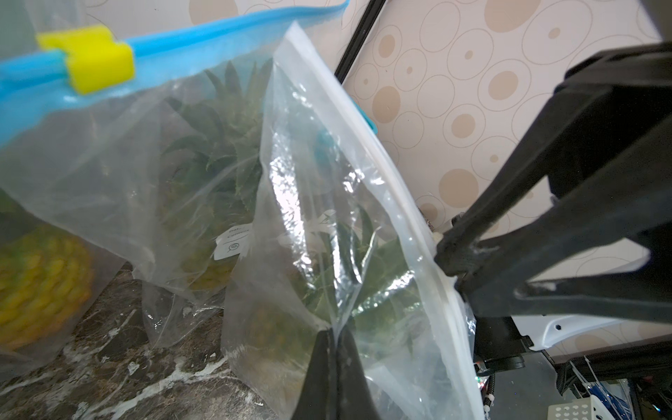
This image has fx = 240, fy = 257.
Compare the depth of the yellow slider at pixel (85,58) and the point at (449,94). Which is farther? The point at (449,94)
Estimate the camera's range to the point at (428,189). 28.6 inches
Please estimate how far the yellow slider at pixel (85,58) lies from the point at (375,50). 33.8 inches
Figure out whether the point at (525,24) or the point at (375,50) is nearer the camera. The point at (525,24)
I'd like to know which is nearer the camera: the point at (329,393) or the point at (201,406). The point at (329,393)
